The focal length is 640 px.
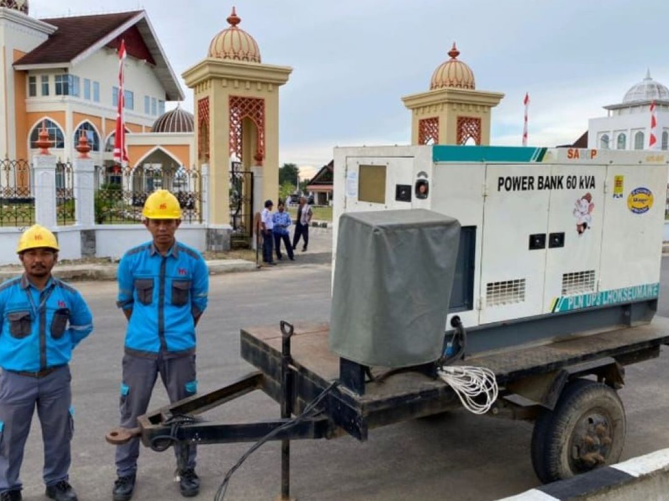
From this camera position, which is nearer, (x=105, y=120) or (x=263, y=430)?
(x=263, y=430)

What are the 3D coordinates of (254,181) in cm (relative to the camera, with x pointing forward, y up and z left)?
(1655, 179, 208)

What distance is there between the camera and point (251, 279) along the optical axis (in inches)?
499

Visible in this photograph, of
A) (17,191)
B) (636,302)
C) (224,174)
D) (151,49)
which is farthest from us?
(151,49)

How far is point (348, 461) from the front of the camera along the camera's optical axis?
431 centimetres

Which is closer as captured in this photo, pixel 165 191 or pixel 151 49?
pixel 165 191

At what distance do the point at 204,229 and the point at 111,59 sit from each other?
91.9 feet

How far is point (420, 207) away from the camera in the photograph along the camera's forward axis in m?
3.49

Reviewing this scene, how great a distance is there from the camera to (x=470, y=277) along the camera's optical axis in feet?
12.1

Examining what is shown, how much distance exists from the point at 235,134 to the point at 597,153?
12730mm

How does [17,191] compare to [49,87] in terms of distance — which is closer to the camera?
[17,191]

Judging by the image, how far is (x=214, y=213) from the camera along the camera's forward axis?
15435mm

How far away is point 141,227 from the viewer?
14.1 metres

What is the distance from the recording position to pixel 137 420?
3.29 m

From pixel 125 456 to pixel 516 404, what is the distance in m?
2.34

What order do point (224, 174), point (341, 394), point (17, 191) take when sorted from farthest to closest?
point (224, 174)
point (17, 191)
point (341, 394)

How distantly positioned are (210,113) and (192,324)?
40.4ft

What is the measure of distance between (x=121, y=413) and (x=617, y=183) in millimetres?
3479

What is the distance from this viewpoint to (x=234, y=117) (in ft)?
52.5

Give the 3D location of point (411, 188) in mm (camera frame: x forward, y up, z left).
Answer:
(3548, 341, -424)

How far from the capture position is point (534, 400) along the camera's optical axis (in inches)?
147

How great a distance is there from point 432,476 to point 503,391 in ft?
2.65

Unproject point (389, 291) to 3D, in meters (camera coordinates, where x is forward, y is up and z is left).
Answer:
(2.86, -0.18, -0.24)
